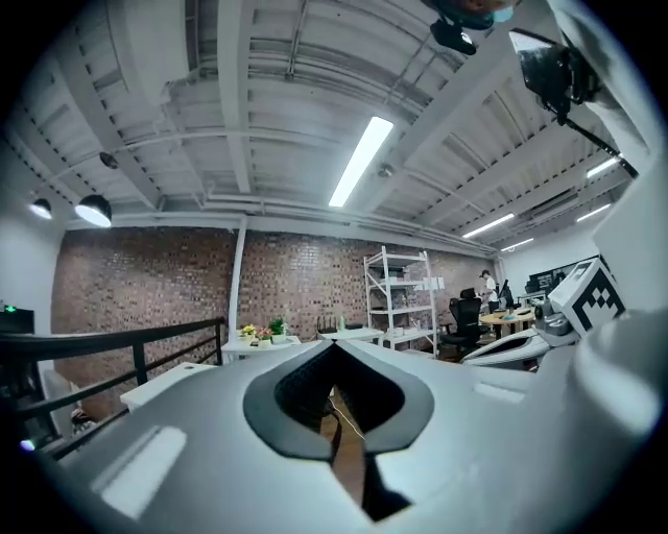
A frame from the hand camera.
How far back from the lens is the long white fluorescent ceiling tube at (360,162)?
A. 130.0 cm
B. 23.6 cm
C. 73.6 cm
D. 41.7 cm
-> A.
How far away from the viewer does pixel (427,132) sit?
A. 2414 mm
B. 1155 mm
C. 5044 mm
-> B.
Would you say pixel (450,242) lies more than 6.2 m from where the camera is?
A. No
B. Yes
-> A.
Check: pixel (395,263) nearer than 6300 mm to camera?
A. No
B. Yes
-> B.
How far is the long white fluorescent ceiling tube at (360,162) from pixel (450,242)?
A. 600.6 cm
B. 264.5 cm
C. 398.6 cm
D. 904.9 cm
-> C.
